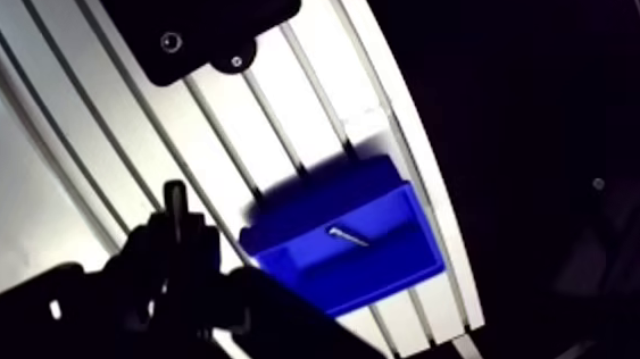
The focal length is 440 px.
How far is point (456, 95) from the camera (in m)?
0.94
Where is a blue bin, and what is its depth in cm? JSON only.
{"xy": [346, 267], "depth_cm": 43.8}
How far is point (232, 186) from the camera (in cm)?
43.0
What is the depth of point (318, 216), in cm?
37.0
